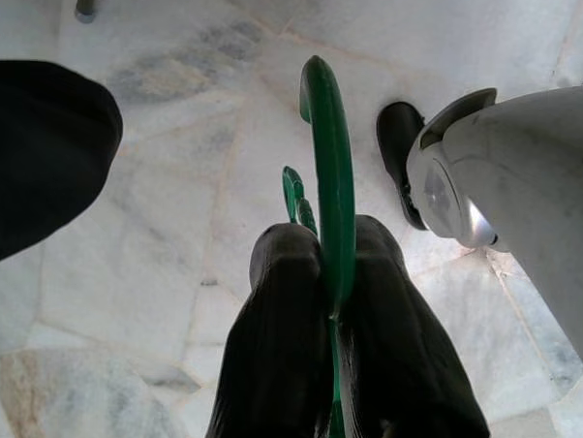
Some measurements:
depth reading for the pale tiled floor at pixel (158, 229): 70 cm.
camera depth of the spot at pixel (374, 205): 62 cm.
measured depth of the spot at pixel (246, 140): 62 cm.
depth of the spot at pixel (423, 259): 64 cm.
camera range to the spot at pixel (361, 166): 61 cm.
spatial distance the pale tiled floor at pixel (158, 229) to the spot at pixel (401, 205): 42 cm.
viewer distance to the spot at pixel (367, 183): 62 cm.
the spot at pixel (401, 205) depth from viewpoint: 62 cm.
